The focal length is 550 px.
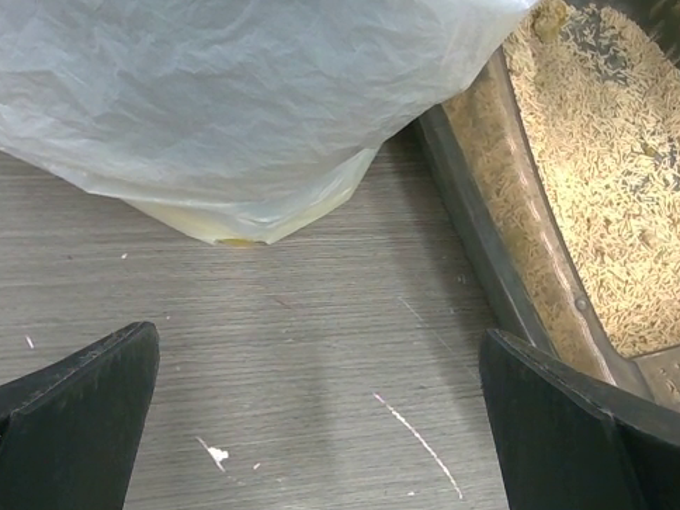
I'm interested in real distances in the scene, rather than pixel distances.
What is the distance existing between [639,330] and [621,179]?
0.107 metres

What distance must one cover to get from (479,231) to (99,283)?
0.705 ft

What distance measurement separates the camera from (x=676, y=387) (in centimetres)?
28.1

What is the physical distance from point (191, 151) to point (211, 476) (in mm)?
178

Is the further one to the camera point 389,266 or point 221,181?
point 389,266

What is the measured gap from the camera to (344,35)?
0.161m

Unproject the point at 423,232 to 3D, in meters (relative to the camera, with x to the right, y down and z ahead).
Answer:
(0.054, -0.014, 0.359)

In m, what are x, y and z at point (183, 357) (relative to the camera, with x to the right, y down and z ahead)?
(-0.088, 0.058, 0.305)

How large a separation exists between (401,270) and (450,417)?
0.094 metres

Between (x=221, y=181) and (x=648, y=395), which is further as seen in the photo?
(x=648, y=395)

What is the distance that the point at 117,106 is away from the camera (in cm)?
19.3

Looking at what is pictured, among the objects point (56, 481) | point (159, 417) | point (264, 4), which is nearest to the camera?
point (56, 481)

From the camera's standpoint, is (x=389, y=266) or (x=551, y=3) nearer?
(x=389, y=266)

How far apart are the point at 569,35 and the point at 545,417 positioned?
405mm

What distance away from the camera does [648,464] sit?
0.240ft

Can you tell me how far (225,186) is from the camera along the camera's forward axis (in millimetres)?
236

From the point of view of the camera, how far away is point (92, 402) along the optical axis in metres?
0.105

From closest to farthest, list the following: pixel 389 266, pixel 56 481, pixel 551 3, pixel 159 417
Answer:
pixel 56 481 → pixel 159 417 → pixel 389 266 → pixel 551 3

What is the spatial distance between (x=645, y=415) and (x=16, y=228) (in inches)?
12.72

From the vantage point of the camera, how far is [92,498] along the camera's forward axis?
0.105 meters

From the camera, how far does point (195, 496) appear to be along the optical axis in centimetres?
28.6

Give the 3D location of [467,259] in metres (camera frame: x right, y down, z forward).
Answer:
(0.082, 0.003, 0.360)

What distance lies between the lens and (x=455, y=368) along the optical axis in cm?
33.6
